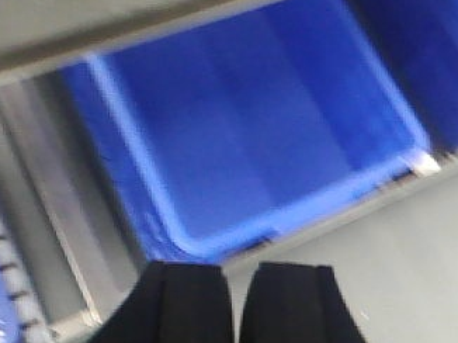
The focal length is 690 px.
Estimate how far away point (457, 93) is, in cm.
97.1
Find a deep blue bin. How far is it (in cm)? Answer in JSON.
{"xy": [243, 127], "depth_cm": 94.7}
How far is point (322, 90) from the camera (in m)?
0.96
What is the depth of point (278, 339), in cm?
9.8
